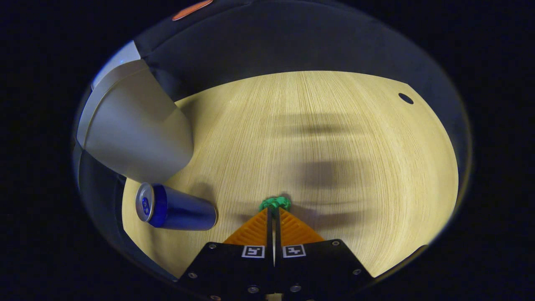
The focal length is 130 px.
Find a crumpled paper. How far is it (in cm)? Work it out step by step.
Position in the image: (274, 203)
Edges: (261, 203), (291, 203)
Span in the image = 291 − 261 = 30 px
Actual span ≈ 3.5 cm
Distance = focal length × actual span ÷ span in the image = 130 × 3.5 ÷ 30 = 15.2 cm
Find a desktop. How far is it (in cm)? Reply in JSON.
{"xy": [335, 138], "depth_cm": 18.3}
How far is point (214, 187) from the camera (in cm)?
19.3
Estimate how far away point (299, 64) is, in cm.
25.6
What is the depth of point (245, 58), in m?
0.225
